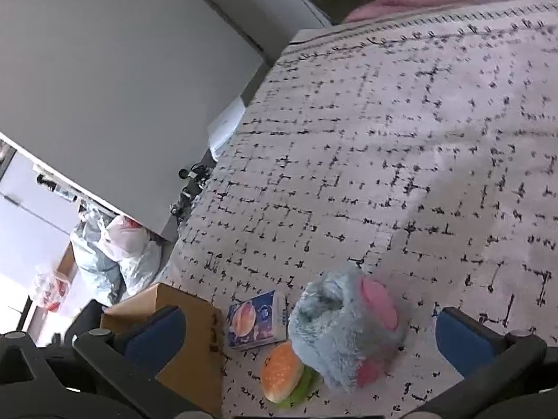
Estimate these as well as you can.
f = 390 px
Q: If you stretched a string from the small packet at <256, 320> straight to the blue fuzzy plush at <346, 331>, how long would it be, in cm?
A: 15.3 cm or so.
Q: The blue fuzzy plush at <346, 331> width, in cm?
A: About 8.8 cm.
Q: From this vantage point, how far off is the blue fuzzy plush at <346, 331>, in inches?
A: Roughly 10.1 in from the viewpoint.
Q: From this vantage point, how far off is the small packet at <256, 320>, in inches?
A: I'd estimate 15.2 in.
